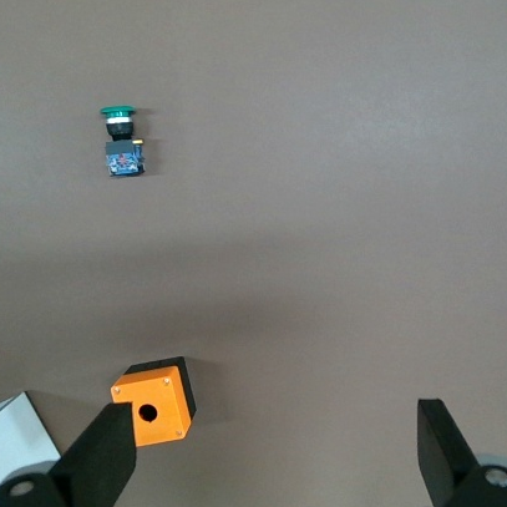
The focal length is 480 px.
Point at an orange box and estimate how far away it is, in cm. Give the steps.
Position in the image: (157, 386)
Opposite edges: (144, 363), (163, 441)
Span in the image = √((163 - 144)² + (441 - 363)²) = 80 px
Real span ≈ 9.7 cm
Depth = focal length · real span / span in the image = 480 · 9.7 / 80 = 58.2 cm
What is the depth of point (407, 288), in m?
0.604
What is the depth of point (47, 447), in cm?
60.7
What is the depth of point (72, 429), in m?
0.626
